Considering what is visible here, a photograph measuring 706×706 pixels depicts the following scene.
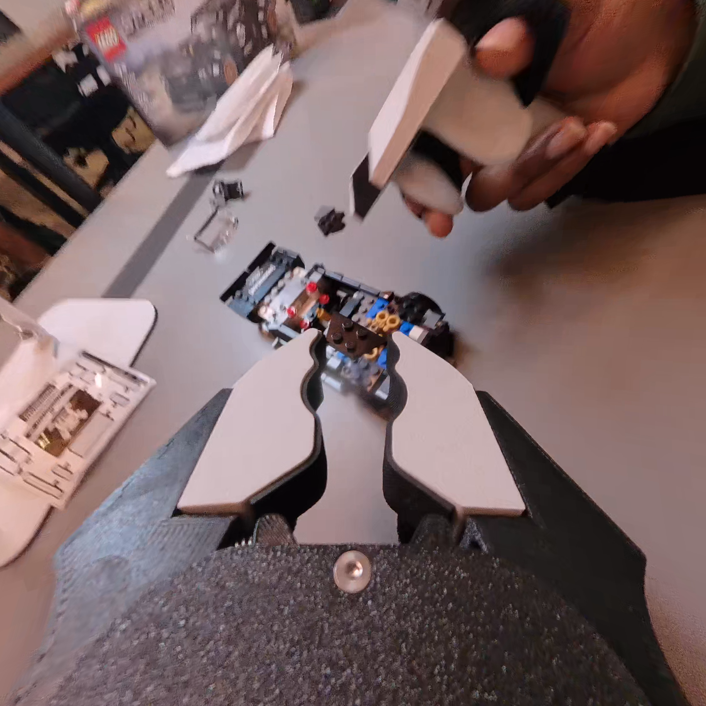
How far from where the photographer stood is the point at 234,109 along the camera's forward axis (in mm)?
391

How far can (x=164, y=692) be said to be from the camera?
37mm

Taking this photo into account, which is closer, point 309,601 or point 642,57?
point 309,601

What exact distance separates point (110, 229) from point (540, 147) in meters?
0.489

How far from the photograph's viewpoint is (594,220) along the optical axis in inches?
8.36

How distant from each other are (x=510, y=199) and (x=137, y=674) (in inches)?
8.94

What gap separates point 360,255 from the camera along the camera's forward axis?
0.860ft

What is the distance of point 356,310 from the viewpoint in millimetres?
205

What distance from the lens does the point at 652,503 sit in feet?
0.446

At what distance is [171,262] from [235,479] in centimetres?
34.4

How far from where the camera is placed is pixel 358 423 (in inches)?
7.62

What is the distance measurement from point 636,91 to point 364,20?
55.2 centimetres

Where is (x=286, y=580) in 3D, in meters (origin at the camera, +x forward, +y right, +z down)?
(0.047, -0.010, 0.035)

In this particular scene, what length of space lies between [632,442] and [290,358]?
169mm

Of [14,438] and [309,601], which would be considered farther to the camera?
[14,438]

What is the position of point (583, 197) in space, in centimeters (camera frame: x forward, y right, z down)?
(22.6, 16.9, -11.3)

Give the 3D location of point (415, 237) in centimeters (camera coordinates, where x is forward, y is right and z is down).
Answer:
(25.4, 5.2, -9.4)

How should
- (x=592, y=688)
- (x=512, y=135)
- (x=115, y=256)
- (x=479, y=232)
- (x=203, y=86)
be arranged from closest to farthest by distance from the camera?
(x=592, y=688), (x=512, y=135), (x=479, y=232), (x=115, y=256), (x=203, y=86)

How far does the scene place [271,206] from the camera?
1.098 feet

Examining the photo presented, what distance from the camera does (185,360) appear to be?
26.3cm

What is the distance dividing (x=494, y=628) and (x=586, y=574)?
0.022 metres

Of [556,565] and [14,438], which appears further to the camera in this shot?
[14,438]

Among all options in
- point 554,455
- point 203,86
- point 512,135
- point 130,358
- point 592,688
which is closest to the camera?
point 592,688
